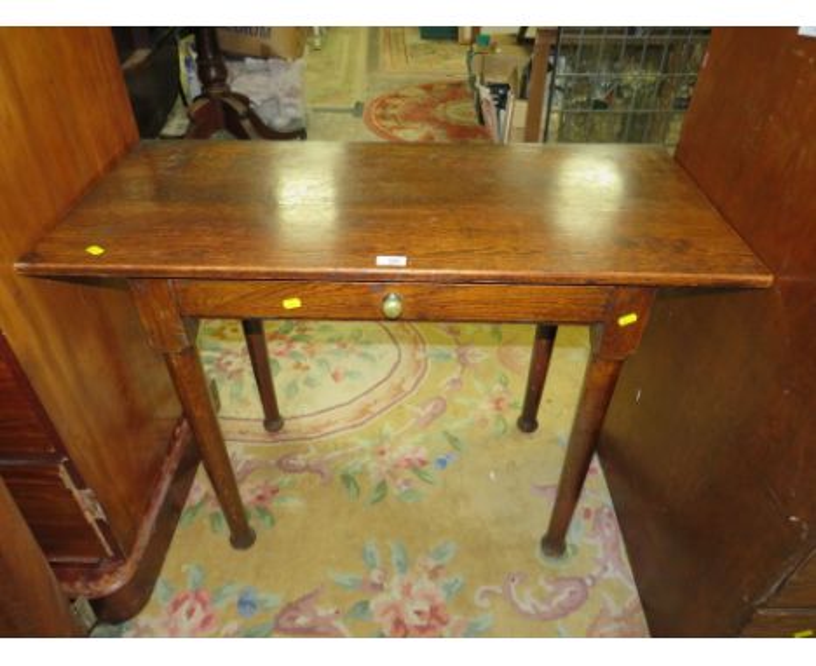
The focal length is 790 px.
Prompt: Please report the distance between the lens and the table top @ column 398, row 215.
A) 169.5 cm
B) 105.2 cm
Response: B) 105.2 cm

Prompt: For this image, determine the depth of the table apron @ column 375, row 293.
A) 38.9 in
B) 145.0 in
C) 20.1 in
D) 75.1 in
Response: A) 38.9 in

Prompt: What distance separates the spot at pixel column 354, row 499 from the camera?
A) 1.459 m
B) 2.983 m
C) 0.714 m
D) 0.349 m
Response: A) 1.459 m

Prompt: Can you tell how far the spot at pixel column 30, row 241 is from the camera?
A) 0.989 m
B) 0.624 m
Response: A) 0.989 m

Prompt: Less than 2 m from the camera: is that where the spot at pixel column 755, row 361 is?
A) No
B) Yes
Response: B) Yes

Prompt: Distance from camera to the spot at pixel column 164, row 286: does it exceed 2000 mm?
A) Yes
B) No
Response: B) No

